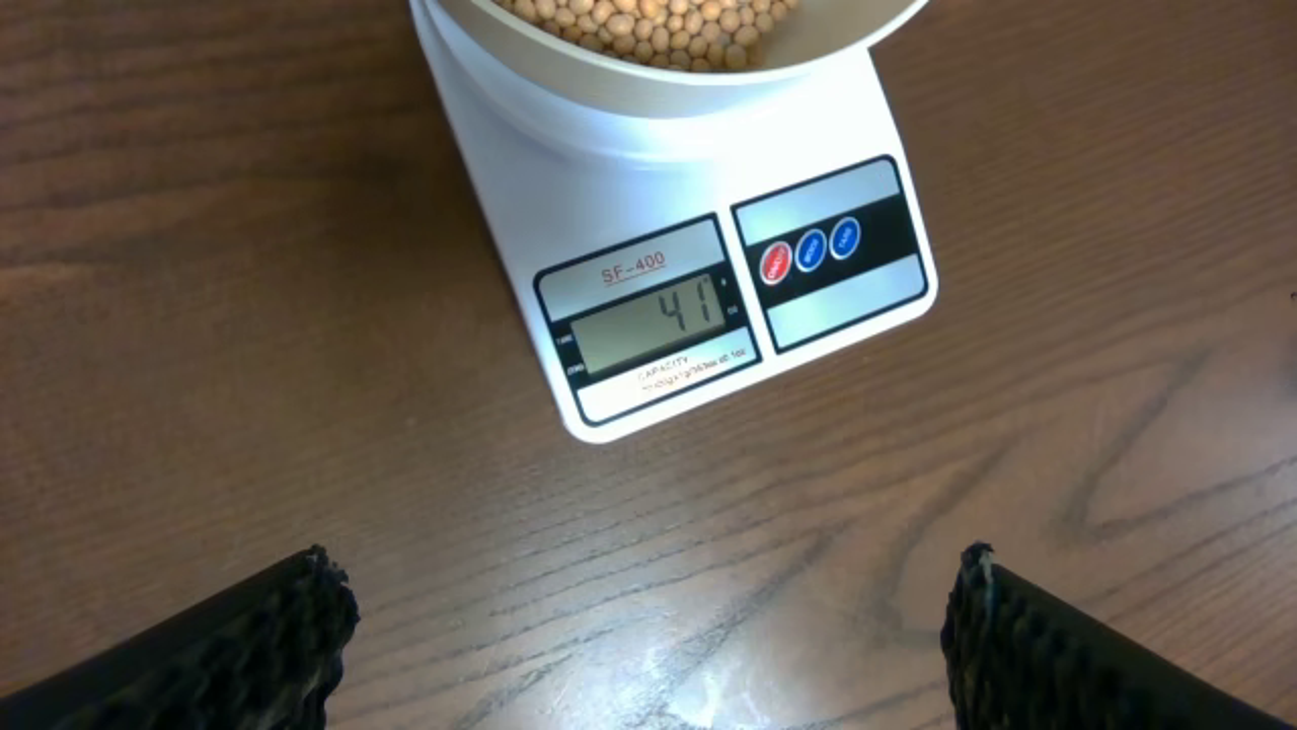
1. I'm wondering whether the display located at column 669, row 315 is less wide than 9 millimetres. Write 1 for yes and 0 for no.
0
